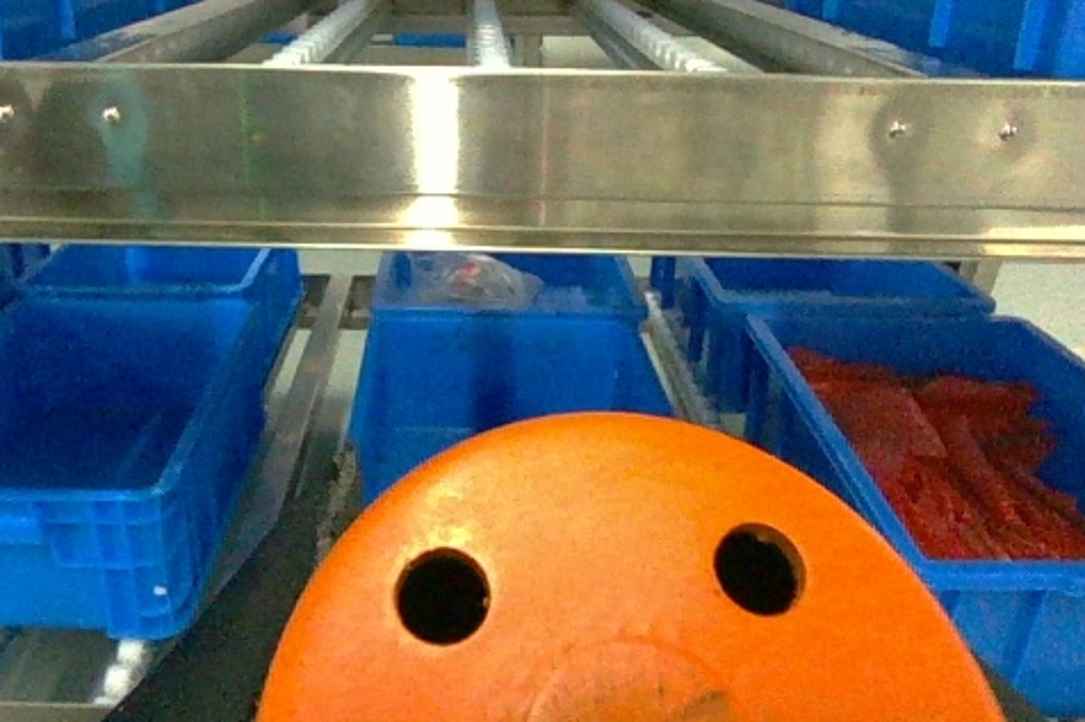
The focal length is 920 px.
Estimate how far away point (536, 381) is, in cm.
116.4
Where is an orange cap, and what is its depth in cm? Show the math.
Location: (627, 645)
Edge pixels: (295, 608), (942, 608)
Size in the image = 942 - 295 = 647 px
Physical size ≈ 5.2 cm
Depth = focal length × physical size / size in the image = 920 × 5.2 / 647 = 7.4 cm
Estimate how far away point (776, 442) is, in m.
1.045
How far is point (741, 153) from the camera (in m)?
0.484
